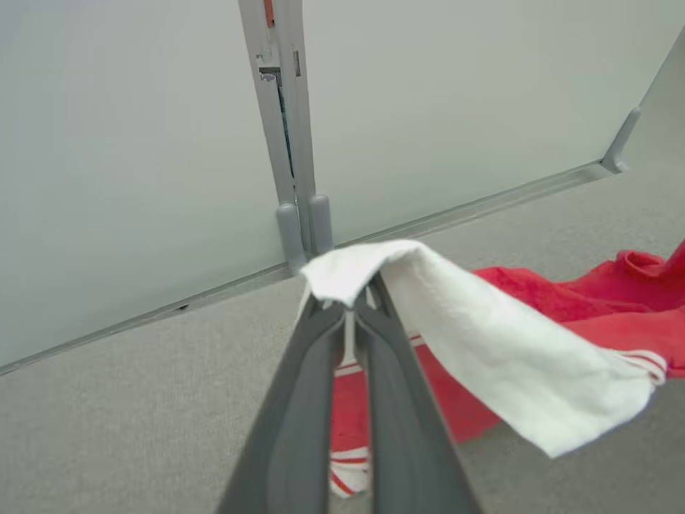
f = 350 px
> Let me know whether the metal post at [290, 128] is farther from the camera than 1000 millimetres. (yes/no)
no
> Find the depth of the spot at pixel [222, 475]. Measure in millimetres.
257
> What's the camera's distance to the spot at pixel [232, 288] in millimetres?
734
> Give the range difference of the spot at pixel [443, 53] relative to the spot at pixel [102, 476]. Measure in millimetres.
304
> Distance of the spot at pixel [352, 73] from the lens in millimetres?
525
> What depth does the camera see the spot at pixel [465, 210] at in millimetres?
879
> What's the straight distance from the spot at pixel [73, 164] over to the metal post at [290, 128] in millimetres?
308
> From this vantage point, how far off is the spot at pixel [73, 164] in millimetres?
454
